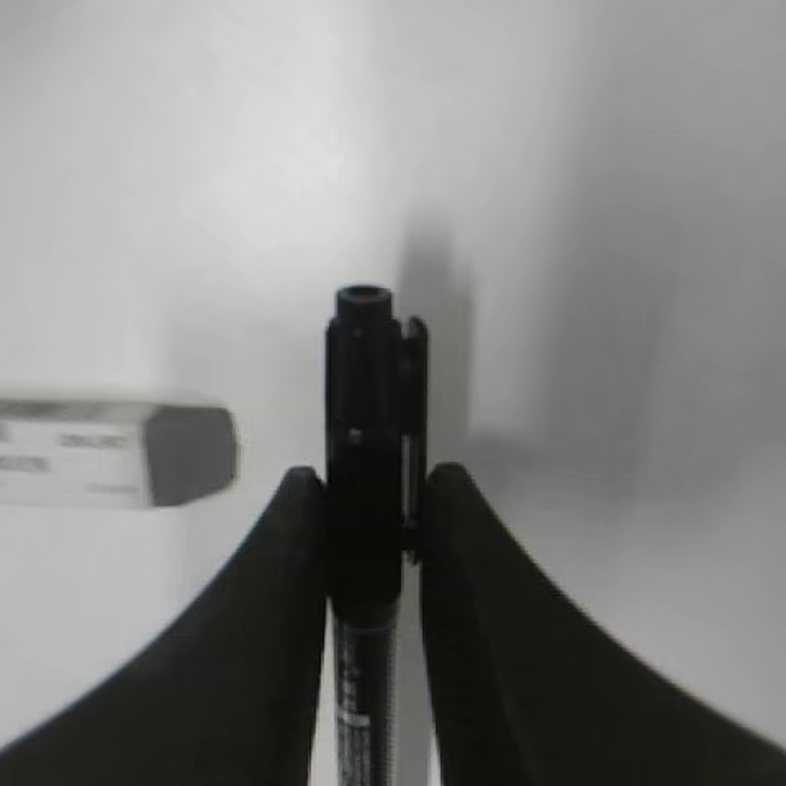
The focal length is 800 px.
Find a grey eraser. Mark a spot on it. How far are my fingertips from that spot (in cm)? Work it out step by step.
Where the fingertips would meet: pixel (378, 531), depth ~ 12.1 cm
Grey eraser: pixel (48, 451), depth ~ 13.7 cm
Ahead = object depth - fingertip depth = 13.7 - 12.1 = 1.6 cm
Right of the fingertips ~ -5.6 cm
Down from the fingertips ~ -1.1 cm
Straight-line distance = sqrt(ahead**2 + right**2 + down**2) = sqrt(1.6**2 + (-5.6)**2 + (-1.1)**2) = 5.9 cm
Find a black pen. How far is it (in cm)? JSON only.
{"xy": [364, 369], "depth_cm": 10.1}
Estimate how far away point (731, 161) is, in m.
0.12
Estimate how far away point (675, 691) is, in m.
0.07
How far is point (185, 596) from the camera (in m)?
0.16
